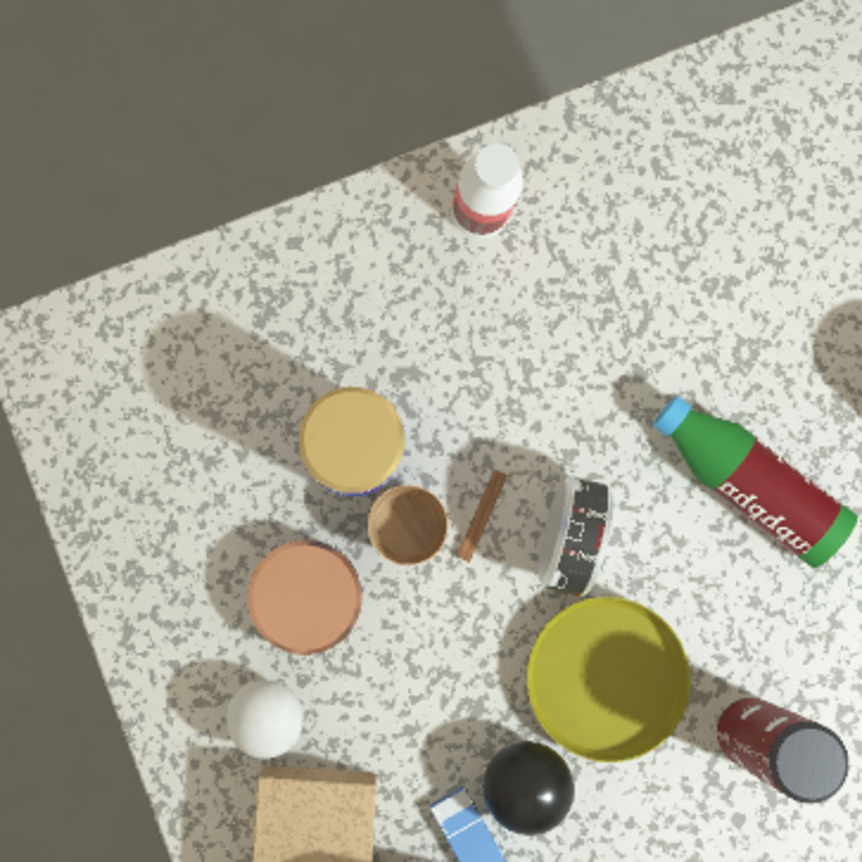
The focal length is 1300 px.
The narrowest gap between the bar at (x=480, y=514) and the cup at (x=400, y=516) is 0.020 m.
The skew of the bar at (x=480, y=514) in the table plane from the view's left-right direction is 66 deg.
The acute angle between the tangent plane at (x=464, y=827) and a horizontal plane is 0 deg.
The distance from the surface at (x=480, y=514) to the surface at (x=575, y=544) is 0.101 m.
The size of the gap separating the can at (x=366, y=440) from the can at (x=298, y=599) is 0.038 m.
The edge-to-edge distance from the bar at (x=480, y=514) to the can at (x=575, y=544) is 0.039 m.
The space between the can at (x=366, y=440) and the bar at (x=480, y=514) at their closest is 0.069 m.
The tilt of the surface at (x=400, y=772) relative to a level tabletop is 0 deg.
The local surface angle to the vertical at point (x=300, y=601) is 90 deg.
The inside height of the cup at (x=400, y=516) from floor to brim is 0.040 m.
